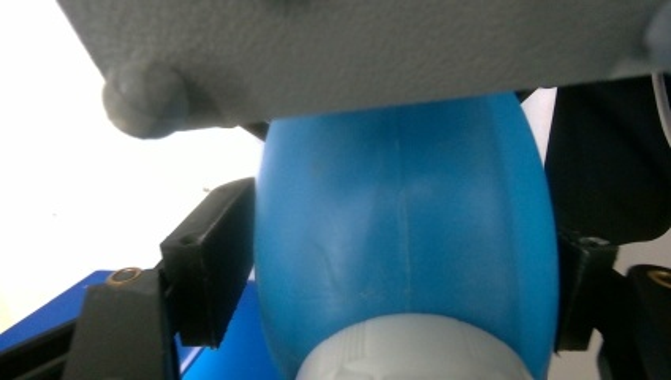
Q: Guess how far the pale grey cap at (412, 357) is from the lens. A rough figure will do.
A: Maybe 0.05 metres.
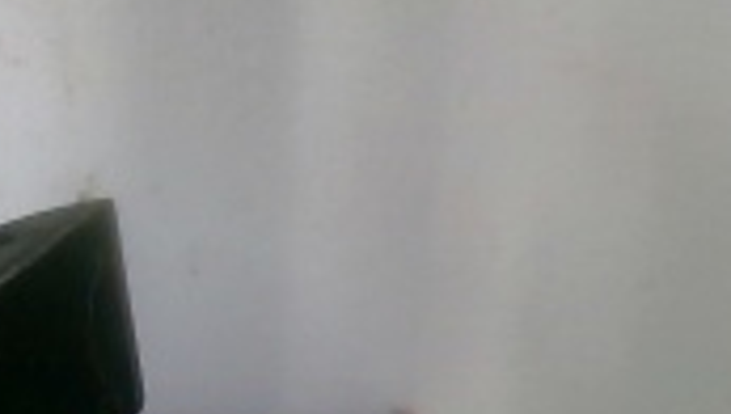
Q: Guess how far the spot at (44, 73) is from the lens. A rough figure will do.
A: Maybe 0.32 metres.
